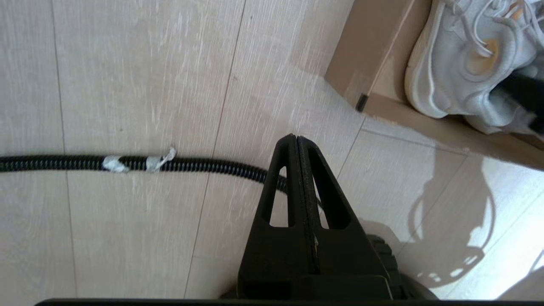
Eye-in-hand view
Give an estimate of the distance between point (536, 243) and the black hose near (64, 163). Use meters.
approx. 0.857 meters
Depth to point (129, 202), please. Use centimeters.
approx. 41.4 centimeters
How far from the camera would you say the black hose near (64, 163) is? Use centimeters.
approx. 36.1 centimeters
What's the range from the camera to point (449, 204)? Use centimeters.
approx. 47.9 centimeters
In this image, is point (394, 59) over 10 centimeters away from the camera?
yes
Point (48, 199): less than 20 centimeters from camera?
no
